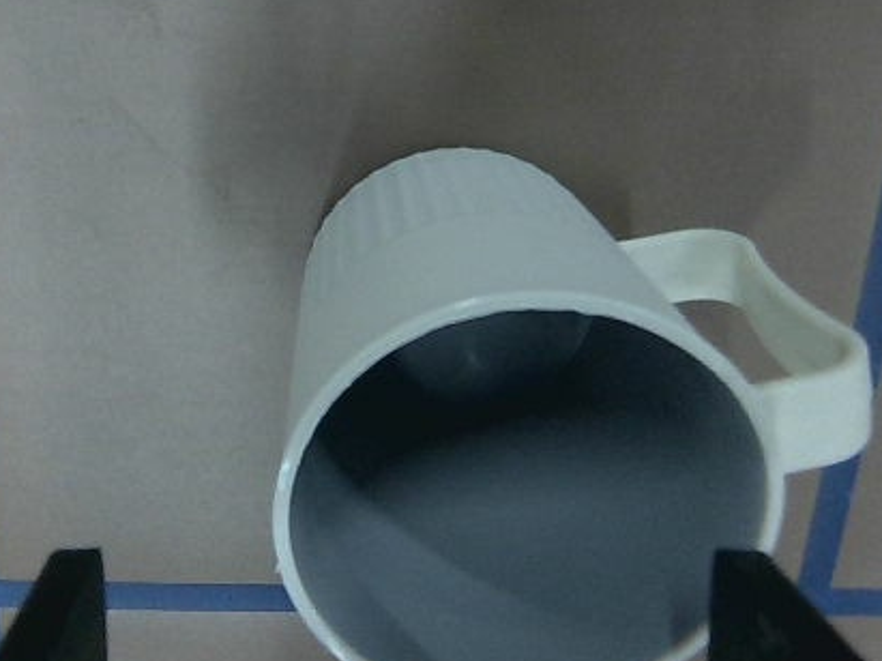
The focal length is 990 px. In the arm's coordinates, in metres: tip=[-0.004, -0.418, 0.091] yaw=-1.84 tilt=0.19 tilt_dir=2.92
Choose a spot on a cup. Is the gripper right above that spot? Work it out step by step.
Cup: at (524, 453)
Where the gripper would land: (369, 321)
Gap right in the image ≈ 0.036 m
Gap up in the image ≈ -0.023 m
Image right, in the arm's axes = (cos(yaw), sin(yaw)) = (cos(-1.84), sin(-1.84)) = (-0.266, -0.964)
Image up, in the arm's axes = (-sin(yaw), cos(yaw)) = (0.964, -0.266)
Move = gap right × image right + gap up × image up = 0.036 × (-0.266, -0.964) + (-0.023) × (0.964, -0.266) = (-0.032, -0.029) m
Target = tip + move = (-0.004, -0.418) + (-0.032, -0.029) = (-0.036, -0.447) m
Distance to move = √((-0.032)² + (-0.029)²) = 0.043 m
Lined up (within 0.02 m)? 0.043 ≥ 0.02, so no
